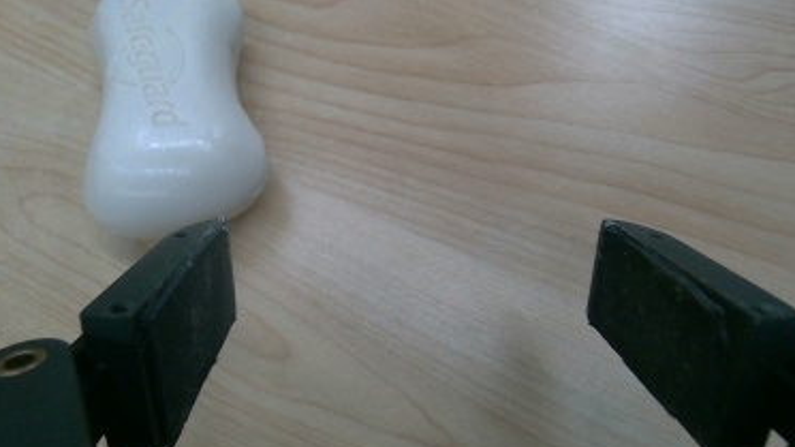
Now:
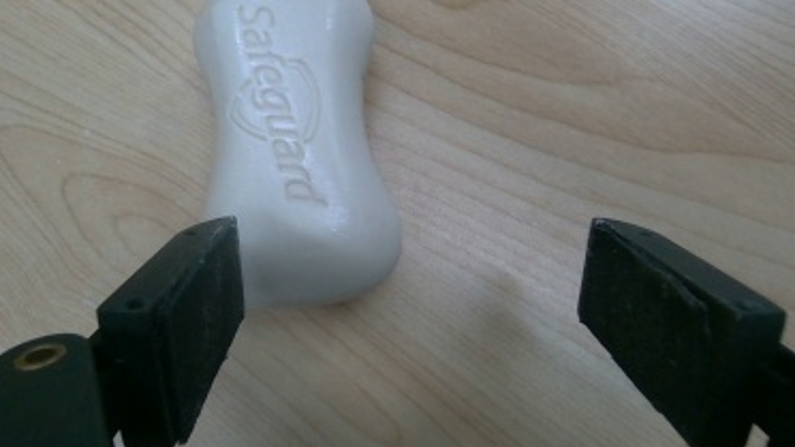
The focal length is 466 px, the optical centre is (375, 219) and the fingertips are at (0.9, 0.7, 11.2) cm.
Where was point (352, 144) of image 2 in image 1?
[215, 87]
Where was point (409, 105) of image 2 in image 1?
[284, 80]
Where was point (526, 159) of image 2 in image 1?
[390, 106]
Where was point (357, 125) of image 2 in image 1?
[223, 77]
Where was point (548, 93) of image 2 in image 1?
[402, 56]
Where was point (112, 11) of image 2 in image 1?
[30, 43]
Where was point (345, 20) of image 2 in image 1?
[208, 1]
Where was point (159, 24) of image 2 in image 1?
[71, 48]
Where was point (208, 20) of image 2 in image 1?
[96, 15]
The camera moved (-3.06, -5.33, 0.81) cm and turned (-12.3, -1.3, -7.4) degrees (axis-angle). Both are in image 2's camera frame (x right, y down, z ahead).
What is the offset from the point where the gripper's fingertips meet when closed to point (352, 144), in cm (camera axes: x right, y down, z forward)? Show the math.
In image 1: (215, 87)
Lens distortion: small
With the camera's turn undone = (215, 87) rotated by (12.3, 1.3, 7.4) degrees = (239, -50)
Shift in y = -50 − 144 = -194 px
Pixels from centre = -50 − 219 = -269 px
Depth = (focal length × move down − pixels from centre × move ahead) / shift = (466 × (-5.33) − (-269) × 0.81) / (-194) = (-2483.78 − (-217.89)) / (-194) = -2265.89 / (-194) = 11.7 cm
Right of the camera = (x − centre x) × depth / focal length = (352 − 375) × 11.7 / 466 = -0.6 cm
Down from the camera = (y − centre y) × depth / focal length = (144 − 219) × 11.7 / 466 = -1.9 cm
Offset = (right, down, depth) − fingertips = (-0.6, -1.9, 11.7) − (0.9, 0.7, 11.2) = (-1.5, -2.6, 0.5) cm
Between the fingers? no
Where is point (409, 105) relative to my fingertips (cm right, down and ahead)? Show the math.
In image 1: (284, 80)
Lens distortion: small
With the camera's turn undone = (284, 80) rotated by (12.3, 1.3, 7.4) degrees = (314, -49)
Shift in y = -49 − 105 = -154 px
Pixels from centre = -49 − 219 = -268 px
Depth = (focal length × move down − pixels from centre × move ahead) / shift = (466 × (-5.33) − (-268) × 0.81) / (-154) = (-2483.78 − (-217.08)) / (-154) = -2266.7 / (-154) = 14.7 cm
Right of the camera = (x − centre x) × depth / focal length = (409 − 375) × 14.7 / 466 = 1.1 cm
Down from the camera = (y − centre y) × depth / focal length = (105 − 219) × 14.7 / 466 = -3.6 cm
Offset = (right, down, depth) − fingertips = (1.1, -3.6, 14.7) − (0.9, 0.7, 11.2) = (0.2, -4.3, 3.5) cm
Between the fingers? no
